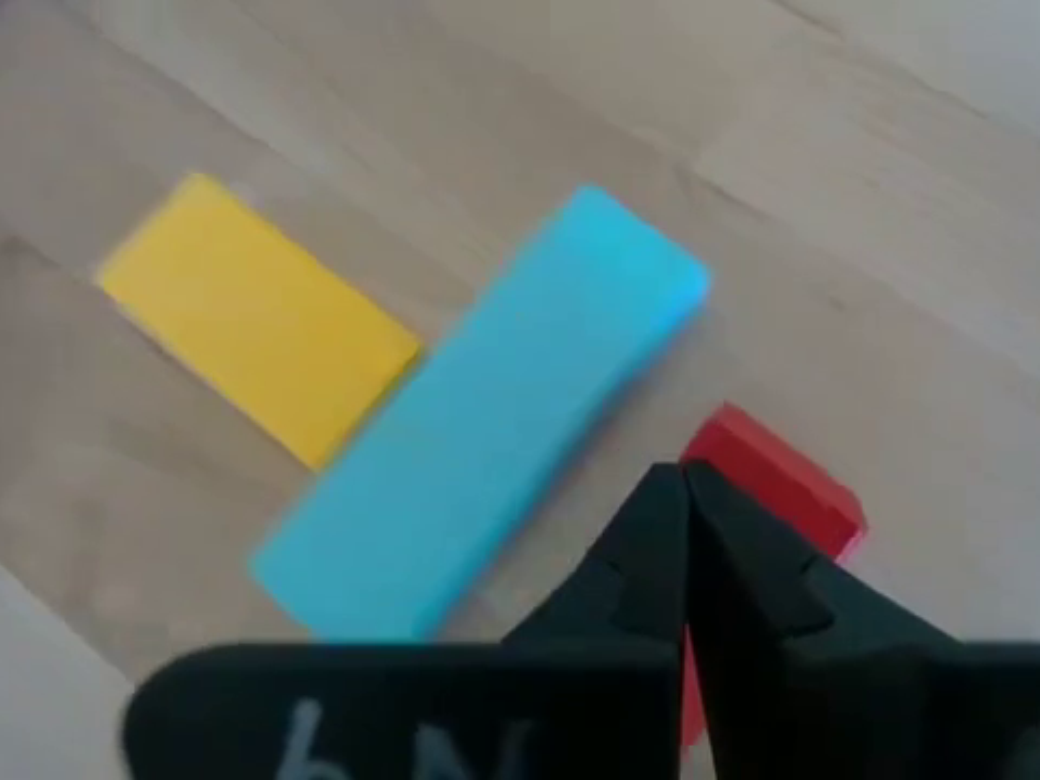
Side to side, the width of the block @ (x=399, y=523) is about 2.8 cm.
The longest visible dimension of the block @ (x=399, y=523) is 8.3 cm.
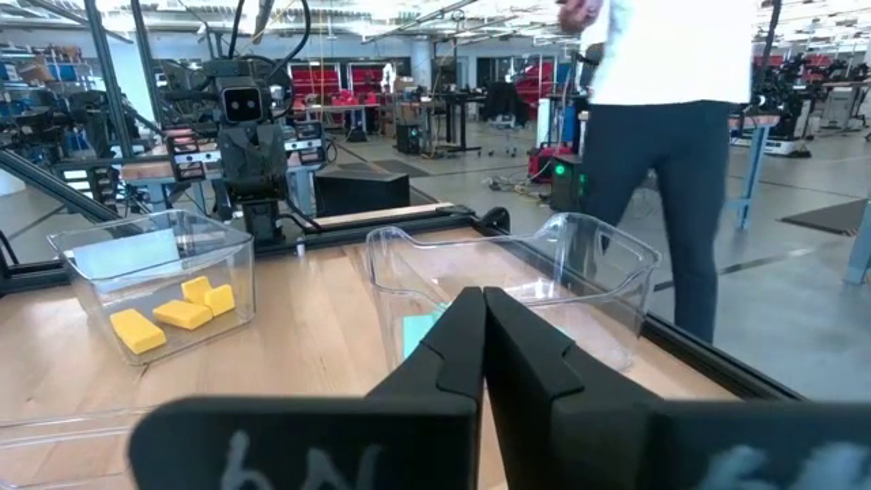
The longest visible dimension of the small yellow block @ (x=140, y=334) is 5.0 cm.
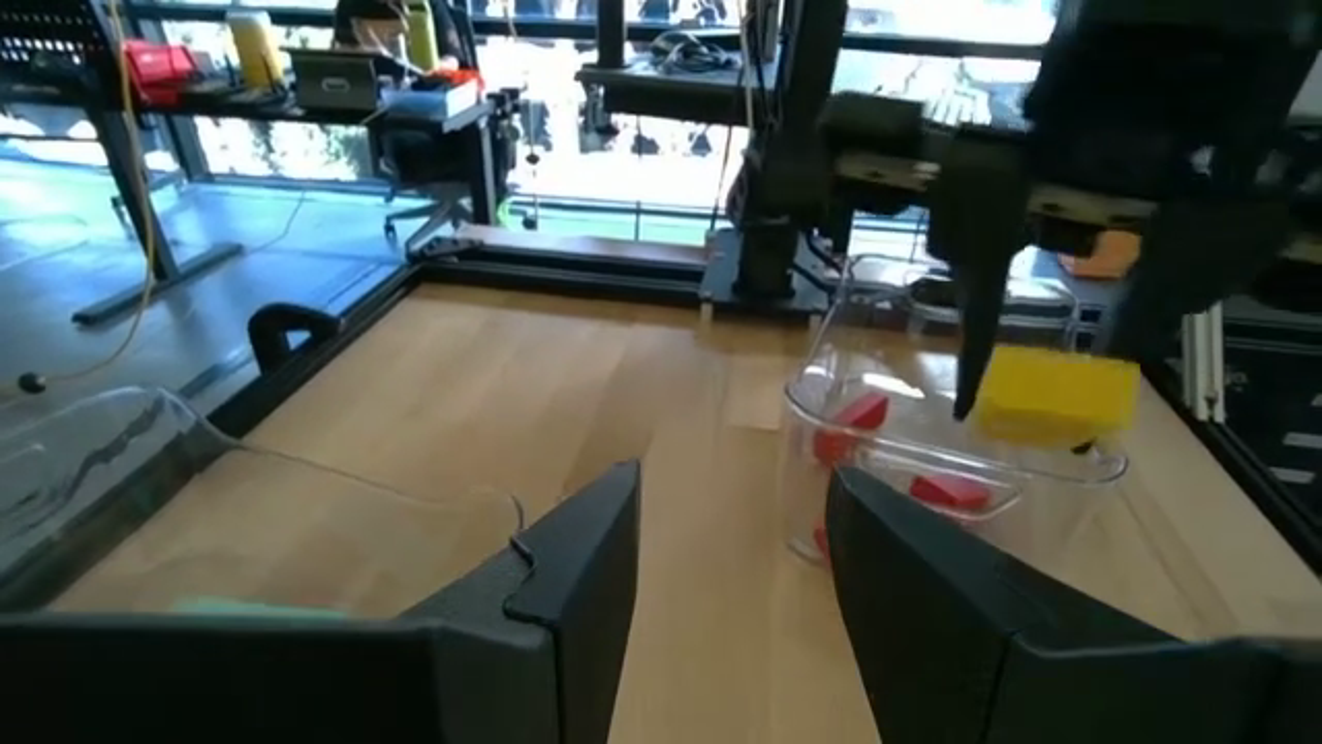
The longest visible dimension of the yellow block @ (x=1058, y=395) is 4.4 cm.
